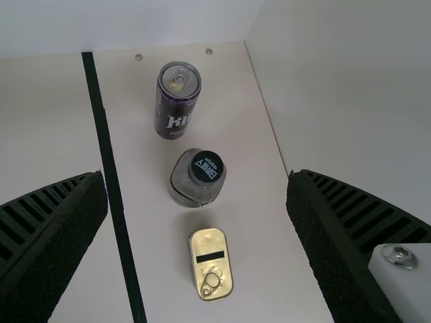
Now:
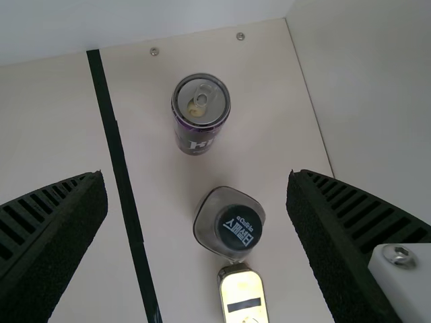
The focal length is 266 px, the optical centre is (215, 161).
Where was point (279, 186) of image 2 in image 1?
[240, 168]
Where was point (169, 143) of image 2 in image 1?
[149, 129]
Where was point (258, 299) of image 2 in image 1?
[222, 252]
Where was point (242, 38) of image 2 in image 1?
[210, 53]
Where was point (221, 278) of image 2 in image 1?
[191, 236]
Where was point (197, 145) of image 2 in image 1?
[174, 121]
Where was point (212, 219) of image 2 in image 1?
[186, 166]
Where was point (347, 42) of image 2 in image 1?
[287, 54]
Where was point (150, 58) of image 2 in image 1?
[135, 63]
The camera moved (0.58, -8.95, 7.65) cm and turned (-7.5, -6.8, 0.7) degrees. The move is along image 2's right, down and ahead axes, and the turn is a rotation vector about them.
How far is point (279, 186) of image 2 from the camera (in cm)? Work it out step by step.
In image 1: (240, 168)
Lens distortion: small
Without the rotation = (240, 168) rotated by (7.5, 6.8, -0.7) degrees = (272, 132)
Disparity in y = 132 - 186 = -54 px
Pixels from centre = 132 - 161 = -29 px
Depth = (focal length * move down - pixels from centre * move ahead) / disparity = (266 * (-8.95) - (-29) * 7.65) / (-54) = (-2380.7 - (-221.85)) / (-54) = -2158.85 / (-54) = 40.0 cm
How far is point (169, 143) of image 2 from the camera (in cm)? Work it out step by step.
In image 1: (149, 129)
Lens distortion: small
Without the rotation = (149, 129) rotated by (7.5, 6.8, -0.7) degrees = (180, 95)
Disparity in y = 95 - 143 = -48 px
Pixels from centre = 95 - 161 = -66 px
Depth = (focal length * move down - pixels from centre * move ahead) / disparity = (266 * (-8.95) - (-66) * 7.65) / (-48) = (-2380.7 - (-504.9)) / (-48) = -1875.8 / (-48) = 39.1 cm
